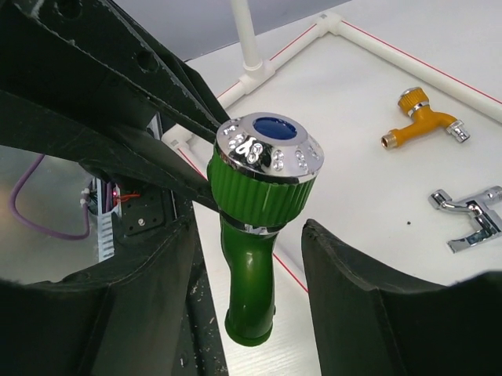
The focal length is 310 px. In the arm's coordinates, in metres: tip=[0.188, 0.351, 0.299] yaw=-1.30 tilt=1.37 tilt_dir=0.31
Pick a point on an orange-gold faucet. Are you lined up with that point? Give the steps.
Orange-gold faucet: pixel (413, 101)
Spot straight below the gripper: (246, 224)
Error right in the picture ≈ 0.197 m
Error up in the picture ≈ 0.268 m
Picture right, in the arm's axes = (cos(yaw), sin(yaw)) = (cos(-1.30), sin(-1.30)) = (0.267, -0.964)
Picture up, in the arm's axes = (-sin(yaw), cos(yaw)) = (0.964, 0.267)
Move = error right × picture right + error up × picture up = 0.197 × (0.267, -0.964) + 0.268 × (0.964, 0.267) = (0.311, -0.118) m
Target = tip + move = (0.188, 0.351) + (0.311, -0.118) = (0.499, 0.233) m
Length of the move = √(0.311² + (-0.118)²) = 0.333 m
Lined up (within 0.02 m)? 0.333 ≥ 0.02, so no
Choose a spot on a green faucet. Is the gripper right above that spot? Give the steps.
Green faucet: pixel (265, 164)
Spot straight below the gripper: (246, 224)
Error right in the picture ≈ 0.019 m
Error up in the picture ≈ -0.004 m
Picture right, in the arm's axes = (cos(yaw), sin(yaw)) = (cos(-1.30), sin(-1.30)) = (0.267, -0.964)
Picture up, in the arm's axes = (-sin(yaw), cos(yaw)) = (0.964, 0.267)
Move = error right × picture right + error up × picture up = 0.019 × (0.267, -0.964) + (-0.004) × (0.964, 0.267) = (0.001, -0.019) m
Target = tip + move = (0.188, 0.351) + (0.001, -0.019) = (0.189, 0.332) m
Length of the move = √(0.001² + (-0.019)²) = 0.019 m
Lined up (within 0.02 m)? 0.019 < 0.02, so yes
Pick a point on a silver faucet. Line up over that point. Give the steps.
Silver faucet: pixel (487, 222)
Spot straight below the gripper: (246, 224)
Error right in the picture ≈ 0.242 m
Error up in the picture ≈ 0.082 m
Picture right, in the arm's axes = (cos(yaw), sin(yaw)) = (cos(-1.30), sin(-1.30)) = (0.267, -0.964)
Picture up, in the arm's axes = (-sin(yaw), cos(yaw)) = (0.964, 0.267)
Move = error right × picture right + error up × picture up = 0.242 × (0.267, -0.964) + 0.082 × (0.964, 0.267) = (0.144, -0.211) m
Target = tip + move = (0.188, 0.351) + (0.144, -0.211) = (0.332, 0.140) m
Length of the move = √(0.144² + (-0.211)²) = 0.255 m
Lined up before moving (within 0.02 m)? 0.255 ≥ 0.02, so no
